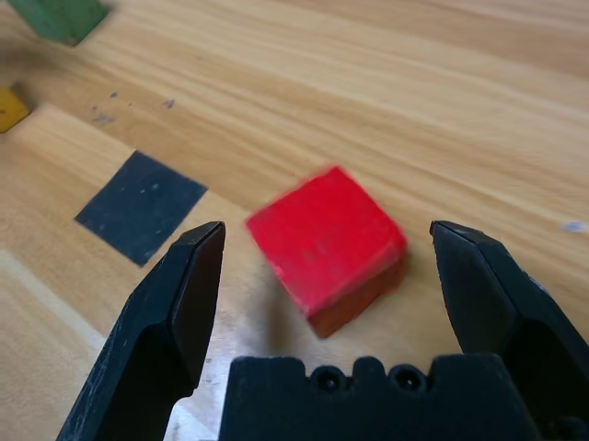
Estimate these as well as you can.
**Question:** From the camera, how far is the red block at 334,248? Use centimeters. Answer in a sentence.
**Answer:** From where the picture was taken, the red block at 334,248 is about 11.3 cm away.

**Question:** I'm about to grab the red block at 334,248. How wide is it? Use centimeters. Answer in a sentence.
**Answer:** The width across the red block at 334,248 works out to 3.9 cm.

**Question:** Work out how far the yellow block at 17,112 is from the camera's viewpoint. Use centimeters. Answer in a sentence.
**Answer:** The yellow block at 17,112 appears at a camera distance of 22.3 cm.

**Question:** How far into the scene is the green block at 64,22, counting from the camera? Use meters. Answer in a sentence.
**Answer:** Measured from the camera, the green block at 64,22 is 0.244 m away.

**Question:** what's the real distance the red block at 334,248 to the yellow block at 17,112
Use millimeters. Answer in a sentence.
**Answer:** The yellow block at 17,112 lies at a distance from the red block at 334,248 of about 228 mm.

